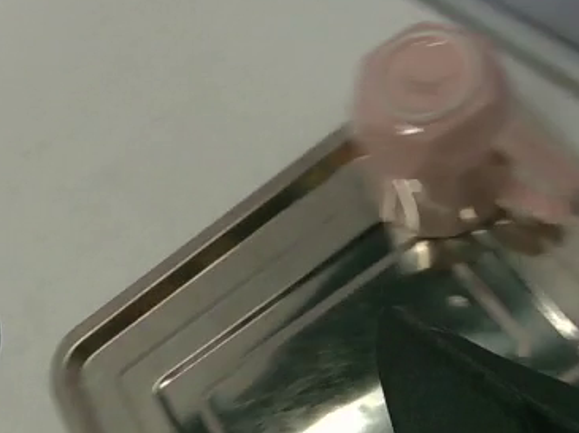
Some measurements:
(1) Which direction, right or left, gets the pink mug at (437, 102) over to the steel tray at (218, 386)?
Solution: left
(2) Which direction in the image, down or up, should the steel tray at (218, 386) be moved toward the pink mug at (437, 102)?
Solution: up
